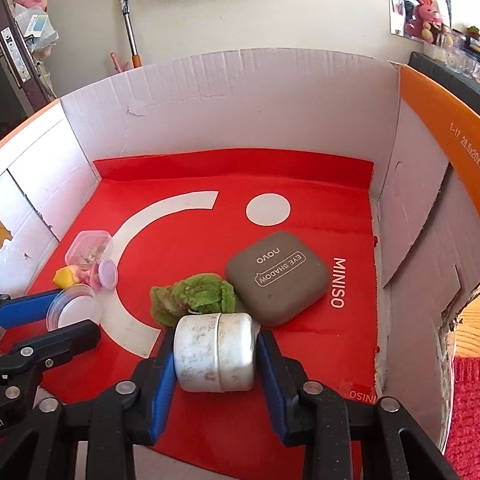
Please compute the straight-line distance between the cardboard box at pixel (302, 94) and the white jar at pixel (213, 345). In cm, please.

Approx. 15.9 cm.

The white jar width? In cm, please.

Approx. 3.2 cm.

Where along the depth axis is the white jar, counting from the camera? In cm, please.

Approx. 10.0 cm.

